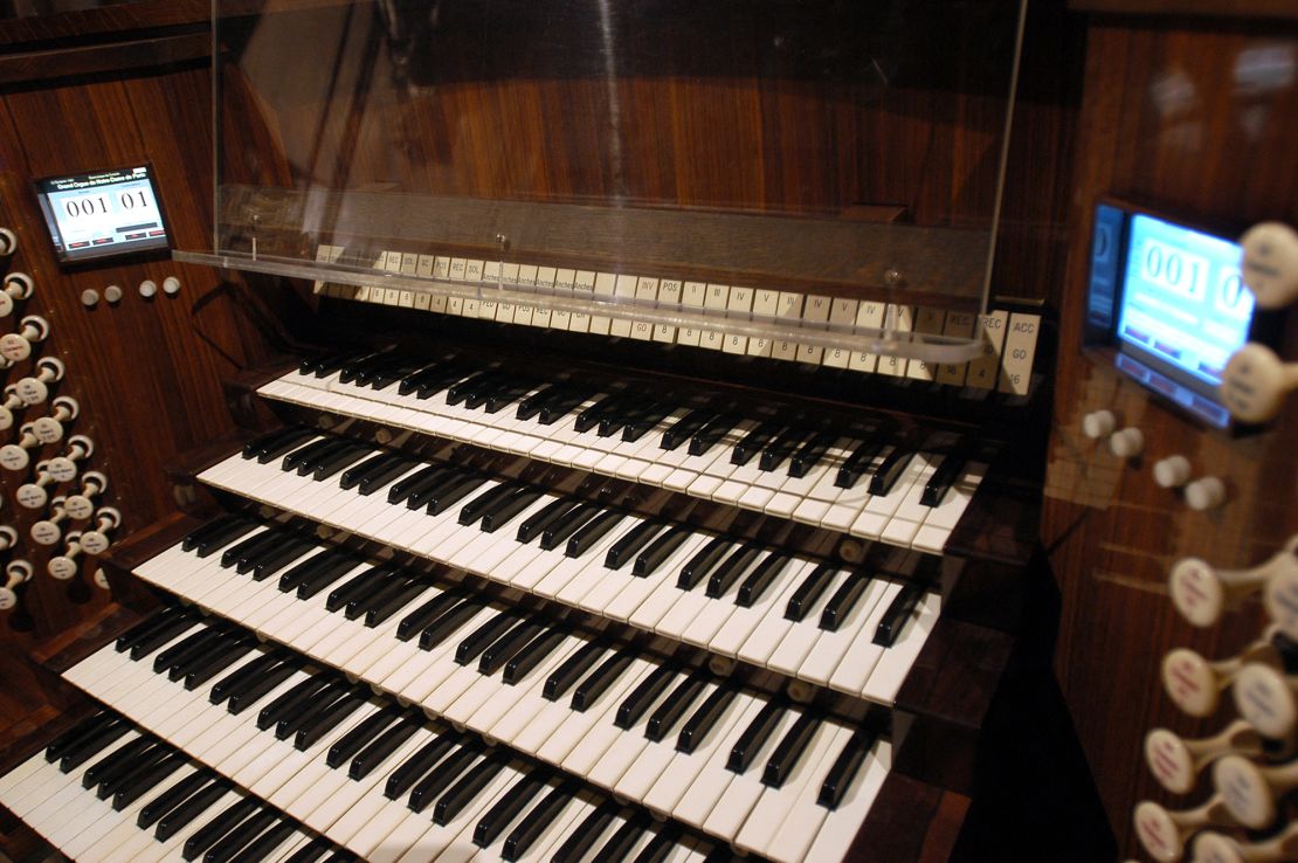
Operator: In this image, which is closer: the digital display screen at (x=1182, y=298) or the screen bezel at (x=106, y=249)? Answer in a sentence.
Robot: The closer one is the digital display screen.
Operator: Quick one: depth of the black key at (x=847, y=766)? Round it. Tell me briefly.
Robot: Looks like 104 cm.
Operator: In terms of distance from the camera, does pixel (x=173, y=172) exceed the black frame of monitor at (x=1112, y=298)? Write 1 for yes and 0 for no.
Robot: 1
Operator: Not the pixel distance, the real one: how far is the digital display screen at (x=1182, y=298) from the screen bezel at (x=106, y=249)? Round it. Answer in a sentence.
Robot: I get 121 cm.
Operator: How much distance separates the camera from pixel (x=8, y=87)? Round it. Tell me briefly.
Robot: About 140 cm.
